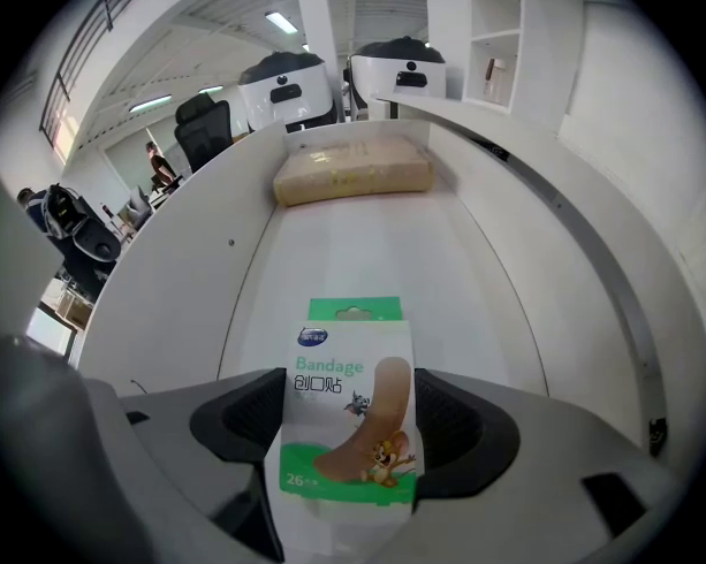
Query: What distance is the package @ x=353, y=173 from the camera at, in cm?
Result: 20.9 cm
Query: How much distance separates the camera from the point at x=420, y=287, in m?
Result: 0.150 m
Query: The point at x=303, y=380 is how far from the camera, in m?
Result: 0.079 m
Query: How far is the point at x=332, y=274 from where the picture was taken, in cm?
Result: 16.9 cm
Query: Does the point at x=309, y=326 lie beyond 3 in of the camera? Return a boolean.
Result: True
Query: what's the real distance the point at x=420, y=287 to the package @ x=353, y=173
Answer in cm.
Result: 17.0 cm
